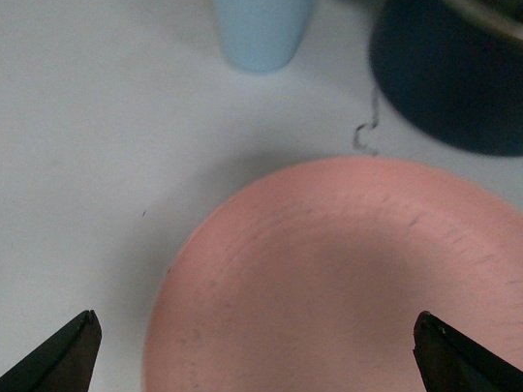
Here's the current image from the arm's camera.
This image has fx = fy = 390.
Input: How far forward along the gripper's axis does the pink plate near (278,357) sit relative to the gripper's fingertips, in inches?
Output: 2.6
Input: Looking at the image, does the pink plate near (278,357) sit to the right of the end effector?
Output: Yes
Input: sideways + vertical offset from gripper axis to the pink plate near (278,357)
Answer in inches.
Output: right: 1.0 / down: 3.5
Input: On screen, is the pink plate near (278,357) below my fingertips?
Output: Yes
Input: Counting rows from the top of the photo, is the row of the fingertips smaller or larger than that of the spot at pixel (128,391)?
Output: Smaller
